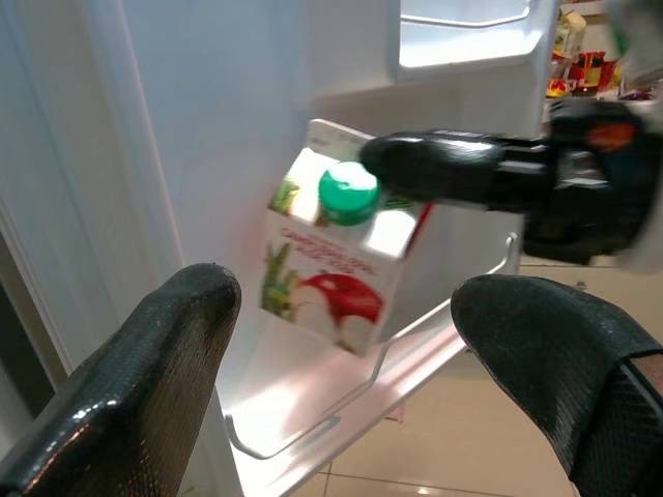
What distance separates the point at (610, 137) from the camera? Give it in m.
0.145 meters.
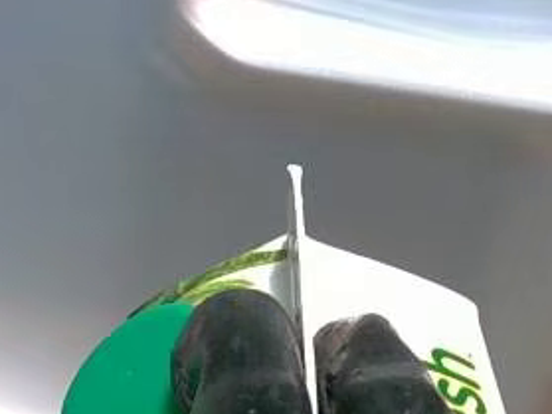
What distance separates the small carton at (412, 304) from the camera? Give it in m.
0.138 meters.
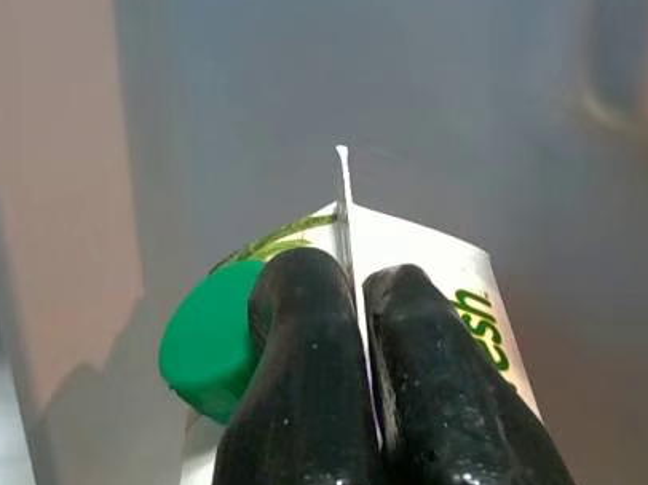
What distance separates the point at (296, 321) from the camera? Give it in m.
0.074 meters.
